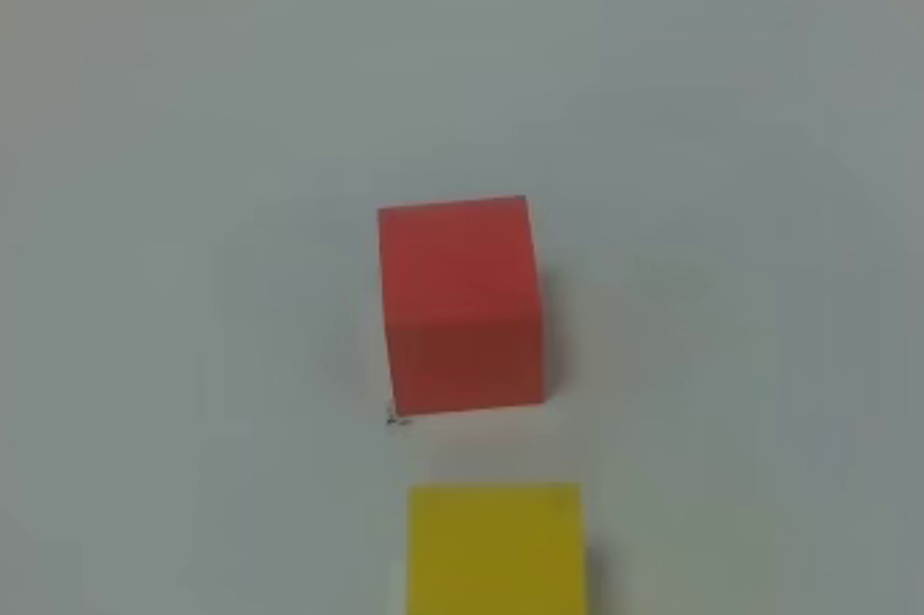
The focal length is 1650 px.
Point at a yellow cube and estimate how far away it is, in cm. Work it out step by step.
Position in the image: (502, 597)
Endpoints: (406, 604), (585, 601)
Size in pixels = sqrt((585 - 406)**2 + (604 - 601)**2) = 179 px
Actual size ~ 3.9 cm
Depth = focal length * actual size / size in pixels = 1650 * 3.9 / 179 = 35.9 cm
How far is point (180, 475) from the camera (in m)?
0.427
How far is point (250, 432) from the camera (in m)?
0.435
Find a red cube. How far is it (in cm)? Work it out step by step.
Position in the image: (456, 299)
Endpoints: (454, 201), (472, 409)
Size in pixels = sqrt((472 - 454)**2 + (409 - 201)**2) = 209 px
Actual size ~ 5.4 cm
Depth = focal length * actual size / size in pixels = 1650 * 5.4 / 209 = 42.6 cm
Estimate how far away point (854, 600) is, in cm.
39.3
